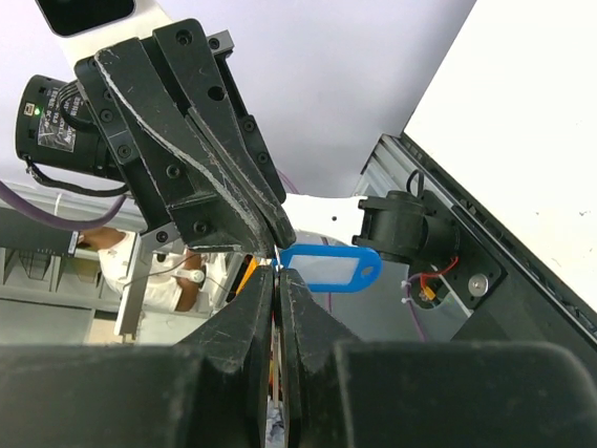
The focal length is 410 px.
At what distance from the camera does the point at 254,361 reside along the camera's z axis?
0.073 metres

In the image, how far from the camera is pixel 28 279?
9.735 ft

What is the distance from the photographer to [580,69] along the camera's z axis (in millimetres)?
470

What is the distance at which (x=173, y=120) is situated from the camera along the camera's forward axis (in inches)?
6.77

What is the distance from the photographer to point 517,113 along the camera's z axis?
21.10 inches

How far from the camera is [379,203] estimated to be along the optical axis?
51.5 cm

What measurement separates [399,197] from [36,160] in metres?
0.401

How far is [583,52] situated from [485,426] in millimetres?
578

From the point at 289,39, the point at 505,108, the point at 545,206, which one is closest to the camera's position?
the point at 545,206

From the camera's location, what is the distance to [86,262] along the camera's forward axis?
122.06 inches

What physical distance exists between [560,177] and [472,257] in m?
0.139

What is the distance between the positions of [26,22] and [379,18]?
21.12 inches

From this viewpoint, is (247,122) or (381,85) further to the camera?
(381,85)

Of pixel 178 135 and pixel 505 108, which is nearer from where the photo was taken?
pixel 178 135

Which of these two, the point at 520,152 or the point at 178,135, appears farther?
the point at 520,152

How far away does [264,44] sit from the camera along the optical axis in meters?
0.669

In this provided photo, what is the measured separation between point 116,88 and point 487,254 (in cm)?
47.9

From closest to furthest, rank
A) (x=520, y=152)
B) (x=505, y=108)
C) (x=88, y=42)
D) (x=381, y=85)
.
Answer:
(x=88, y=42), (x=520, y=152), (x=505, y=108), (x=381, y=85)

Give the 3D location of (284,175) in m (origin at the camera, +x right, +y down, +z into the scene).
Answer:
(-0.028, -0.097, 0.827)

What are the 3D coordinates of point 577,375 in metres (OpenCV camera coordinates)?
(0.022, 0.012, 0.033)

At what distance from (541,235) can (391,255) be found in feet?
0.547

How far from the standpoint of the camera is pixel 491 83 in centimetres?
58.8

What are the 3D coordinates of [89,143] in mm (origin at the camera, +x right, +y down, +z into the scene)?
(-133, -52, 258)
